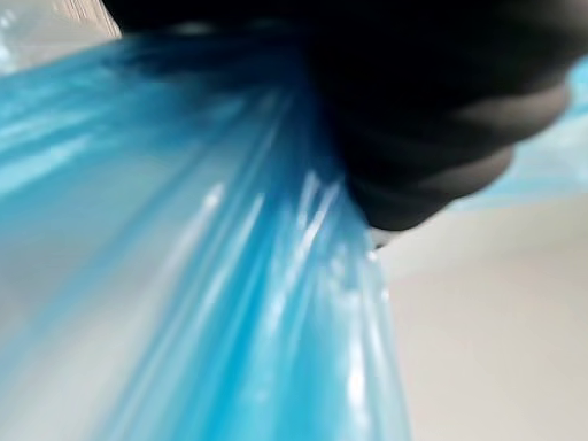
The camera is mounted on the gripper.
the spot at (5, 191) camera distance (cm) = 13.2
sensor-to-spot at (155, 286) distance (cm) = 13.3
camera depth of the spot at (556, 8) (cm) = 8.4
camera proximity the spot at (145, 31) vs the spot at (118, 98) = spot at (145, 31)
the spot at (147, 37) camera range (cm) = 9.1
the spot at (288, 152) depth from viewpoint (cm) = 8.6
